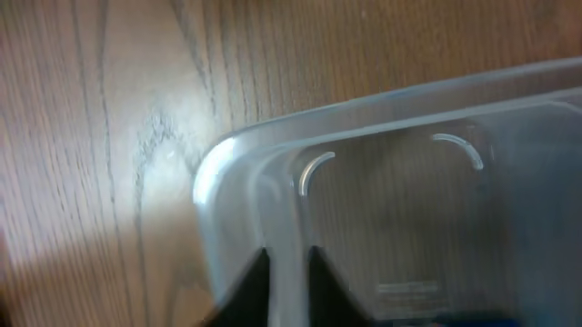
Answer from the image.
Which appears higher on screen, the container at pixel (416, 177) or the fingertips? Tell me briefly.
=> In the 2D image, the container at pixel (416, 177) appears higher than the fingertips.
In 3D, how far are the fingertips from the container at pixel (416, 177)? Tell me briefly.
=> Looks like 10.5 centimeters.
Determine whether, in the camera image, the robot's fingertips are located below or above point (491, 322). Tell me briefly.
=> The robot's fingertips appear above point (491, 322) in the camera image.
